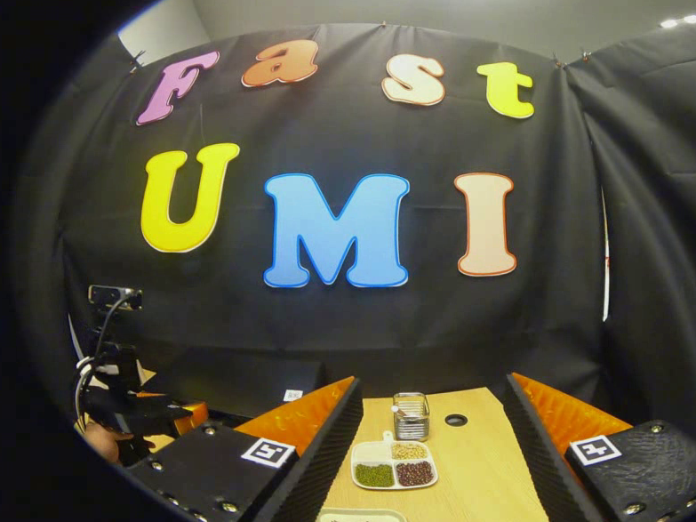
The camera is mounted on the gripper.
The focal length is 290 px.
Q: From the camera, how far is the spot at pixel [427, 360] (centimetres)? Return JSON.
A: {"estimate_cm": 71.9}
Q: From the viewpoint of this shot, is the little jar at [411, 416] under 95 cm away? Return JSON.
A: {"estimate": true}
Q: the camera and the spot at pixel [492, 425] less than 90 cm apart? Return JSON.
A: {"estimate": true}
